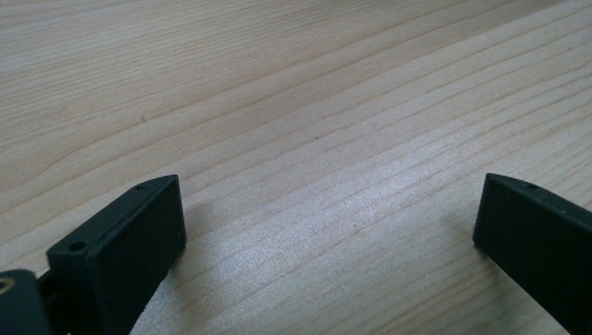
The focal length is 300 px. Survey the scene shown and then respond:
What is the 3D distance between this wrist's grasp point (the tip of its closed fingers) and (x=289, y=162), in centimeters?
3.0

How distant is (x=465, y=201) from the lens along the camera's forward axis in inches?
5.23

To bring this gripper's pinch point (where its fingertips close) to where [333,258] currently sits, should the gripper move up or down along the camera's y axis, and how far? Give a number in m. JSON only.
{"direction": "down", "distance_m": 0.029}

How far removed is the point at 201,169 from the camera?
13.6 centimetres

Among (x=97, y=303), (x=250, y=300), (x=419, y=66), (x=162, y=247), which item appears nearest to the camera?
(x=97, y=303)

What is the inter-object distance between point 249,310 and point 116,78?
0.437ft

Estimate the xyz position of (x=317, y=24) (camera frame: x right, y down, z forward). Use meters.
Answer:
(0.013, -0.085, 0.179)

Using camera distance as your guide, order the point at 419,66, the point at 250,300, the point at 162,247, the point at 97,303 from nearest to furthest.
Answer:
the point at 97,303
the point at 162,247
the point at 250,300
the point at 419,66

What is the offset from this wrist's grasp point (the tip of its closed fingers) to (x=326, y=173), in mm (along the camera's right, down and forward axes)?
(4, -5, 23)

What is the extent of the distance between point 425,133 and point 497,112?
0.04 m

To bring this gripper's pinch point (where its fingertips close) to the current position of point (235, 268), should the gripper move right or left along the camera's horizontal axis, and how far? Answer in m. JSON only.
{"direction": "left", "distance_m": 0.033}

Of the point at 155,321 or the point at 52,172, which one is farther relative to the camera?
the point at 52,172

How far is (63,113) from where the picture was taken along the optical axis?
5.77 inches

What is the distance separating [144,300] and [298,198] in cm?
7.1

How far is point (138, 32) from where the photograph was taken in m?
0.17

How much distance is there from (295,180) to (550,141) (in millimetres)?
127

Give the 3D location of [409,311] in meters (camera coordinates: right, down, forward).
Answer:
(0.043, 0.054, 0.113)

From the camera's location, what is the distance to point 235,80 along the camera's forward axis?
15.9cm

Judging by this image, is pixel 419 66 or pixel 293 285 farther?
pixel 419 66

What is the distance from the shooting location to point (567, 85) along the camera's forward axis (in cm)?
16.3

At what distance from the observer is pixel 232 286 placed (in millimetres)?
115

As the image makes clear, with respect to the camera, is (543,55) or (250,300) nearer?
(250,300)

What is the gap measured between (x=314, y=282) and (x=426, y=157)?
0.08m

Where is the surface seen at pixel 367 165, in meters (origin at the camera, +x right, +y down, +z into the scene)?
(0.033, -0.001, 0.139)

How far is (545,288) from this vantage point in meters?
0.08

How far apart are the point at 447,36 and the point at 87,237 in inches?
7.80

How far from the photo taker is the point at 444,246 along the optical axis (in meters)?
0.12
